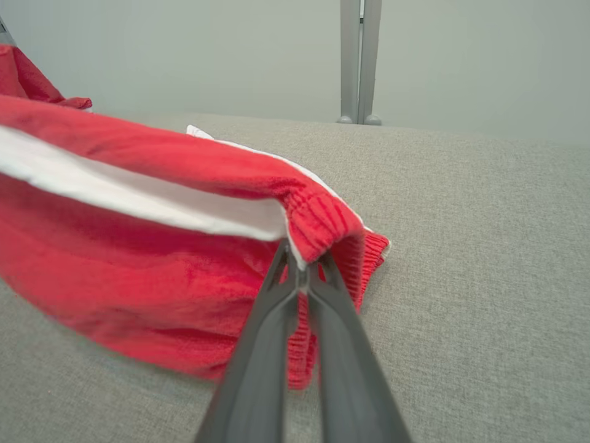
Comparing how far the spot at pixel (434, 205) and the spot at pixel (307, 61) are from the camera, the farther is the spot at pixel (307, 61).
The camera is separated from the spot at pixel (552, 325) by 17.1cm.
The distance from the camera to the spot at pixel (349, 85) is 59.7cm.
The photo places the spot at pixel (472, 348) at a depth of 16.6cm.
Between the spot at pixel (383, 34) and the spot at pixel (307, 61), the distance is 14.3cm.
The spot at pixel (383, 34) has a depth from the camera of 52.1cm.
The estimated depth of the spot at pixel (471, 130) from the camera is 58.7cm.
